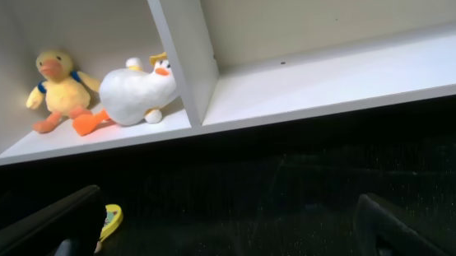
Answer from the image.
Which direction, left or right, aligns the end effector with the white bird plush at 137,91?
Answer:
left
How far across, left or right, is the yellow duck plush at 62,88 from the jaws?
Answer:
left by 282 millimeters
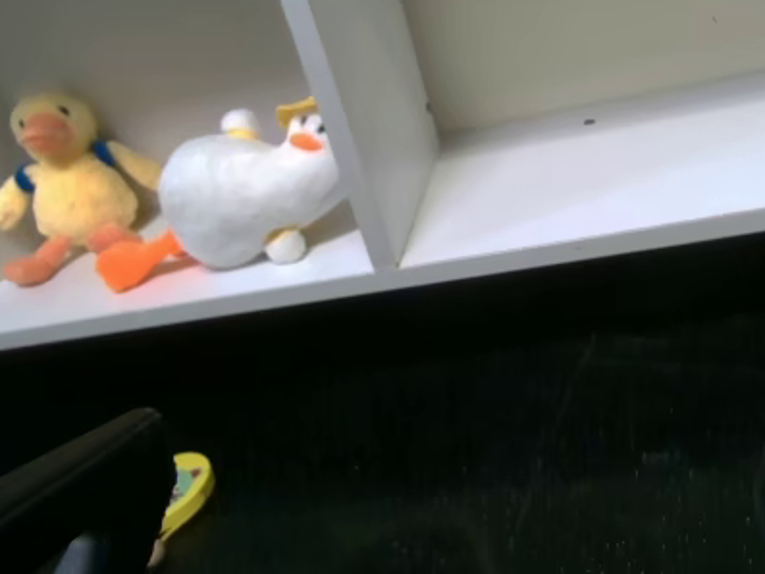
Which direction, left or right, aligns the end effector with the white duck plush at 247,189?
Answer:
left
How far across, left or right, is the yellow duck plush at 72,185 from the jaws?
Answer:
left by 281 millimeters
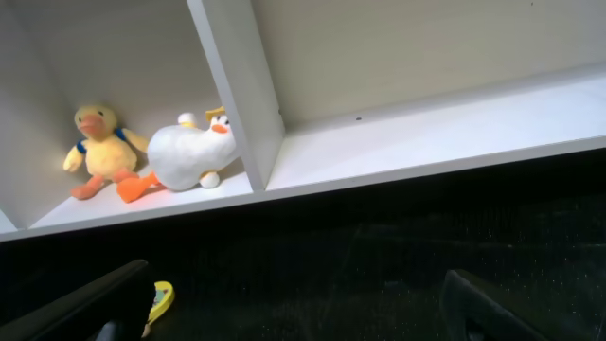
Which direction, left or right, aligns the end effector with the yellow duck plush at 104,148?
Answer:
left
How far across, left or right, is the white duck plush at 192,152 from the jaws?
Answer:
left by 124 millimeters
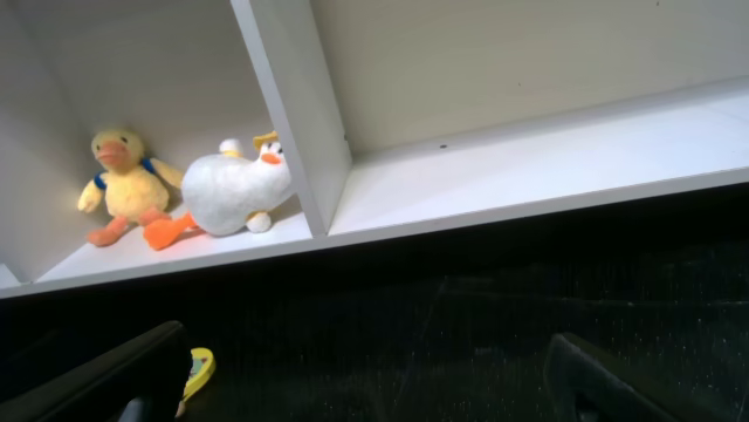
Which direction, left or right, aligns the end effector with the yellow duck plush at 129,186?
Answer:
left
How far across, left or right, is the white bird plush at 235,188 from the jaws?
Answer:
left by 126 millimeters
